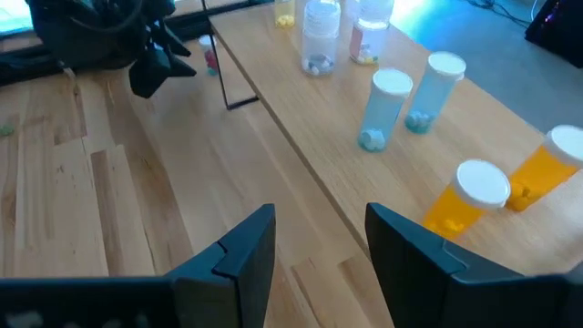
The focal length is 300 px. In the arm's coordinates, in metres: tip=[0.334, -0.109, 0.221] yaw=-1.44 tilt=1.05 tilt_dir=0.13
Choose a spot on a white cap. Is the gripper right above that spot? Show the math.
White cap: pixel (480, 182)
Spot straight below the gripper: below the image
Offset right in the image ≈ 0.081 m
Offset up in the image ≈ 0.032 m
Image right, in the arm's axes = (cos(yaw), sin(yaw)) = (cos(-1.44), sin(-1.44)) = (0.130, -0.991)
Image up, in the arm's axes = (-sin(yaw), cos(yaw)) = (0.991, 0.130)
Move = offset right × image right + offset up × image up = 0.081 × (0.130, -0.991) + 0.032 × (0.991, 0.130) = (0.042, -0.076) m
Target = tip + move = (0.334, -0.109) + (0.042, -0.076) = (0.376, -0.185) m
Distance to move = √(0.042² + (-0.076)²) = 0.087 m
Lined up (within 0.02 m)? 0.087 ≥ 0.02, so no
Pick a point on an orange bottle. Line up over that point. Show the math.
Orange bottle: pixel (553, 163)
Spot straight below the gripper: below the image
Offset right in the image ≈ 0.138 m
Offset up in the image ≈ 0.053 m
Image right, in the arm's axes = (cos(yaw), sin(yaw)) = (cos(-1.44), sin(-1.44)) = (0.130, -0.991)
Image up, in the arm's axes = (-sin(yaw), cos(yaw)) = (0.991, 0.130)
Move = offset right × image right + offset up × image up = 0.138 × (0.130, -0.991) + 0.053 × (0.991, 0.130) = (0.070, -0.130) m
Target = tip + move = (0.334, -0.109) + (0.070, -0.130) = (0.404, -0.239) m
Distance to move = √(0.070² + (-0.130)²) = 0.148 m
Already lined up (within 0.02 m)? 0.148 ≥ 0.02, so no
